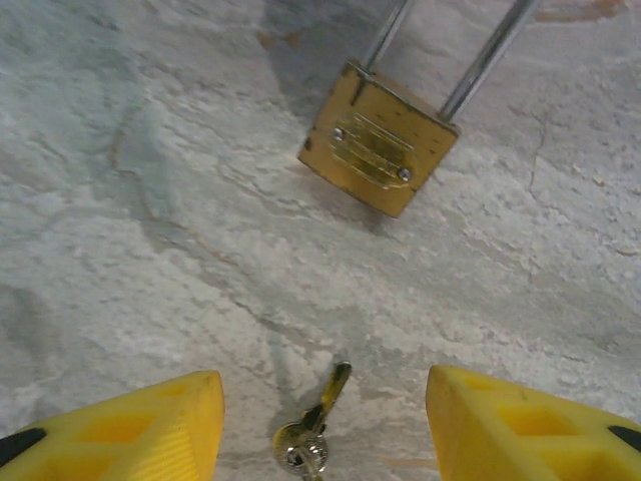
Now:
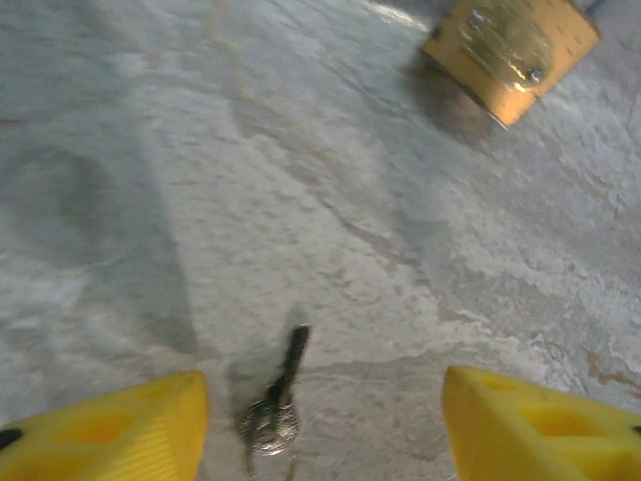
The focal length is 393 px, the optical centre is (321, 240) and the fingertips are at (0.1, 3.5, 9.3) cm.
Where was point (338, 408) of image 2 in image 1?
out of view
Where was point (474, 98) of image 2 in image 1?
[356, 198]
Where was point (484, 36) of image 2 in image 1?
[347, 145]
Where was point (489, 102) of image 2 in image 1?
[370, 200]
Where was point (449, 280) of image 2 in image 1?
[366, 360]
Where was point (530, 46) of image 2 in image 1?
[392, 151]
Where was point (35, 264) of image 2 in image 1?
out of view
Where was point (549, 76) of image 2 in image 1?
[419, 172]
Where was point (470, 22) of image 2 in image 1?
[332, 134]
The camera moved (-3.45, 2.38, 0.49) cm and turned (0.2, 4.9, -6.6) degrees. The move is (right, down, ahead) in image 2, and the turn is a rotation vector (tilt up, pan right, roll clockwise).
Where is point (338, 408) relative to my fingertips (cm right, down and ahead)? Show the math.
In image 1: out of view, so can't triangulate
Depth by eye ~ 10.2 cm
Right of the camera = (x - centre x) * depth / focal length = (338 - 321) * 10.2 / 393 = 0.4 cm
Down from the camera = (y - centre y) * depth / focal length = (408 - 240) * 10.2 / 393 = 4.4 cm
Offset = (right, down, depth) - fingertips = (0.4, 4.4, 10.2) - (0.1, 3.5, 9.3) = (0.3, 0.9, 0.9) cm
Is that point where the fingertips would close? maybe
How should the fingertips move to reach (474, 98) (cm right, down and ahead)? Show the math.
In image 1: (356, 198)
Lens distortion: small
With the camera's turn undone = (356, 198) rotated by (-0.2, -4.9, 6.6) degrees = (327, 202)
Parallax in x = 327 - 474 = -147 px
Pixels from centre = 327 - 321 = 6 px
Depth = (focal length * move right - pixels from centre * move ahead) / parallax = (393 * (-3.45) - 6 * 0.49) / (-147) = (-1355.85 - 2.94) / (-147) = -1358.79 / (-147) = 9.2 cm
Right of the camera = (x - centre x) * depth / focal length = (474 - 321) * 9.2 / 393 = 3.6 cm
Down from the camera = (y - centre y) * depth / focal length = (98 - 240) * 9.2 / 393 = -3.3 cm
Offset = (right, down, depth) - fingertips = (3.6, -3.3, 9.2) - (0.1, 3.5, 9.3) = (3.5, -6.8, -0.1) cm
Is that point where the fingertips would close? no
